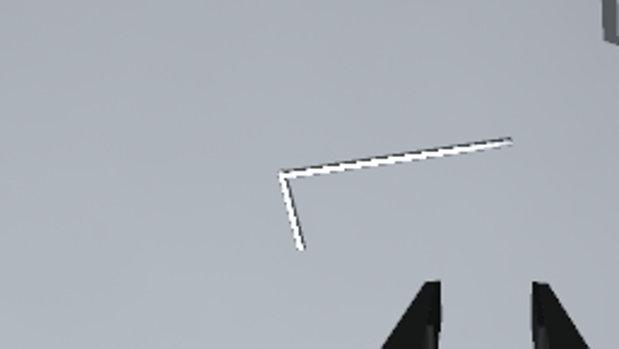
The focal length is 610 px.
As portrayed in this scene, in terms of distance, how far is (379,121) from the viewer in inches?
8.35

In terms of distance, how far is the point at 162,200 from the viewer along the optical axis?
23.9cm

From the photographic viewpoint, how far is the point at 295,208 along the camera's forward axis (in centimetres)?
22.6

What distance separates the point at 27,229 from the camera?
25.4 cm

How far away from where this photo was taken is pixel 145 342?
0.846ft

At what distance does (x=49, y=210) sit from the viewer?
25.0cm

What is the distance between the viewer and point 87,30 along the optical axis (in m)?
0.227

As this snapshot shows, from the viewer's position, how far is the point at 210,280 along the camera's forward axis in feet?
0.800

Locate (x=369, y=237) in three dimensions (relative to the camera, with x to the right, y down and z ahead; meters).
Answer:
(0.023, 0.023, 0.225)
